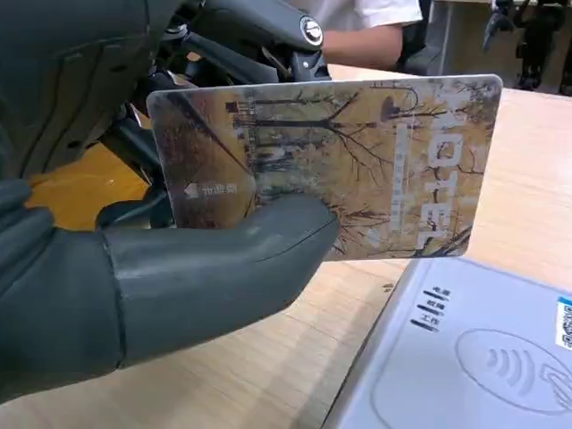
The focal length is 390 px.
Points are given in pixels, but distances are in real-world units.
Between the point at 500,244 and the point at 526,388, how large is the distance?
0.384 feet

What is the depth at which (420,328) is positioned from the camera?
131 mm

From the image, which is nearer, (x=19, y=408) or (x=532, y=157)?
(x=19, y=408)

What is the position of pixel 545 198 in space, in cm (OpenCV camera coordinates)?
(17.7, -1.1, 25.9)

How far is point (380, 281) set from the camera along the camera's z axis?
7.50 inches

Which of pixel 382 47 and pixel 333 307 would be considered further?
pixel 382 47

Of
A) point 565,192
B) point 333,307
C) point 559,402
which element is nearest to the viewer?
point 559,402

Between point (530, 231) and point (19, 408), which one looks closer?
point (19, 408)

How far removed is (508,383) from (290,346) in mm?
80

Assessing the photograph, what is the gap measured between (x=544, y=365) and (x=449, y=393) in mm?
36

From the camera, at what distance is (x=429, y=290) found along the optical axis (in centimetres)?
14.6

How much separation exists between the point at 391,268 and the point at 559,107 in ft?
1.21

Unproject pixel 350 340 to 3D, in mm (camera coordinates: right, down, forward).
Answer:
(27, 53, 163)

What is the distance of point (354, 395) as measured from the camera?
4.35 inches

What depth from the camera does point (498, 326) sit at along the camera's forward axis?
13.1 centimetres

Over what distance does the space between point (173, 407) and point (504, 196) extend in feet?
0.79

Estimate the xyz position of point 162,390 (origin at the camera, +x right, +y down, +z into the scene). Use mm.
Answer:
(-46, 65, 144)

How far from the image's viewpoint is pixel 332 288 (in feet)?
0.61

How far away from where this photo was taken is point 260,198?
0.13 m

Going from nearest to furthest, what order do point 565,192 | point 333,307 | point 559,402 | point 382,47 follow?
1. point 559,402
2. point 333,307
3. point 565,192
4. point 382,47

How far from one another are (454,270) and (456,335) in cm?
3.4

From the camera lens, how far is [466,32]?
7.871 ft

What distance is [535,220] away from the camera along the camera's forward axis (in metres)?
0.24
